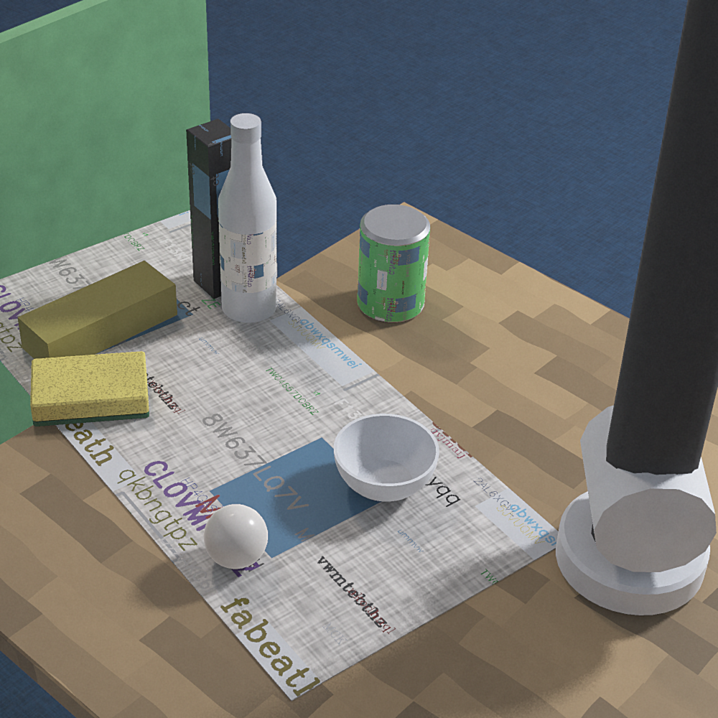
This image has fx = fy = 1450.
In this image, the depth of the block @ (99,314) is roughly 1.5 metres.
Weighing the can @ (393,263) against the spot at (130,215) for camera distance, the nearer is the can @ (393,263).
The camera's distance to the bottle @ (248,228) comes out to 1.5 metres.
